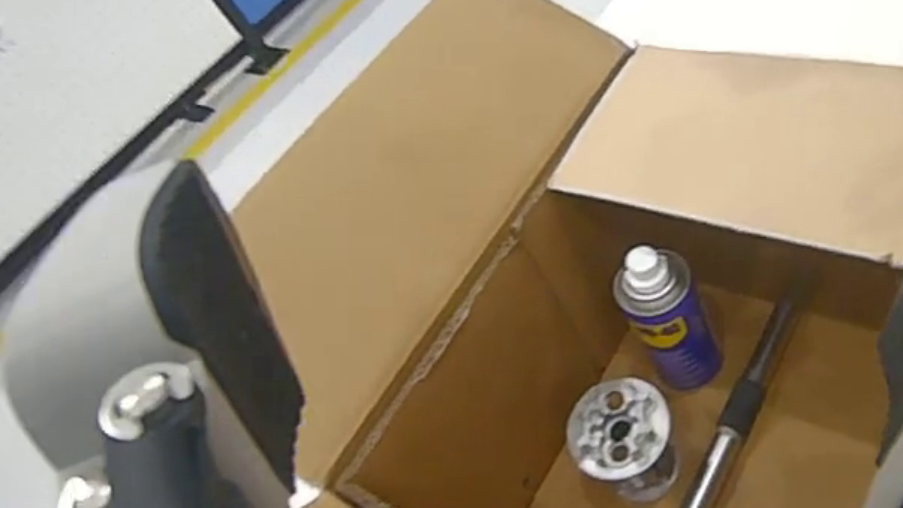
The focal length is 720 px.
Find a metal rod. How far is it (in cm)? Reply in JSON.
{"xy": [725, 429], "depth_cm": 40.9}
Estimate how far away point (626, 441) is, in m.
0.386
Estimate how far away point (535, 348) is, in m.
0.415
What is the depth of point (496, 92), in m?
0.422
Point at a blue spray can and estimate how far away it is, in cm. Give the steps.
Pixel: (670, 333)
Opposite edges: (633, 330), (701, 305)
Size in the image = sqrt((701 - 633)^2 + (330 - 305)^2) = 72 px
Actual size ≈ 4.0 cm
Depth = focal length * actual size / size in the image = 720 * 4.0 / 72 = 40.0 cm
